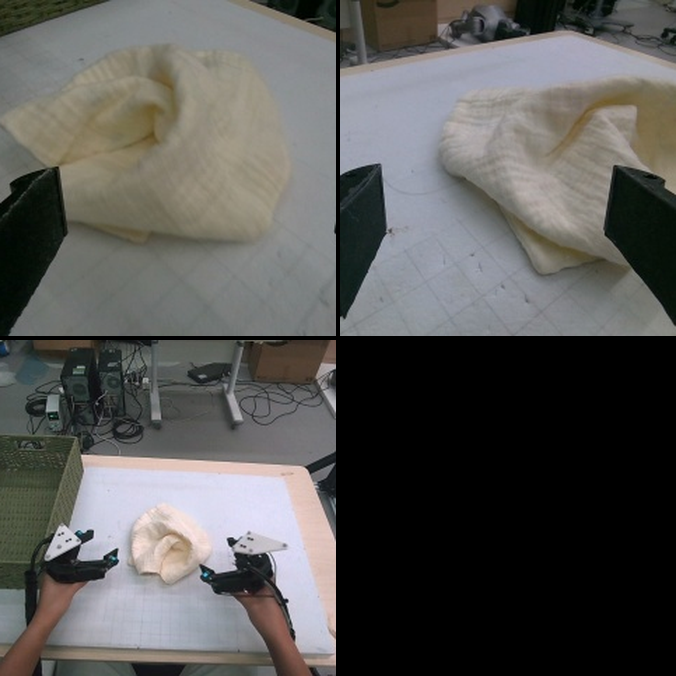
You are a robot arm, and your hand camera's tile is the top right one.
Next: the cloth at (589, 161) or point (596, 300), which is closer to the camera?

point (596, 300)

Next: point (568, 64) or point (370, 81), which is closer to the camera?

point (370, 81)

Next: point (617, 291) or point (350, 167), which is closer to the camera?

point (617, 291)

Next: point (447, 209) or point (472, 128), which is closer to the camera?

point (447, 209)

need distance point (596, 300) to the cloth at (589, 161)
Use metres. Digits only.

0.080

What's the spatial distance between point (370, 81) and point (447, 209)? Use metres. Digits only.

0.223

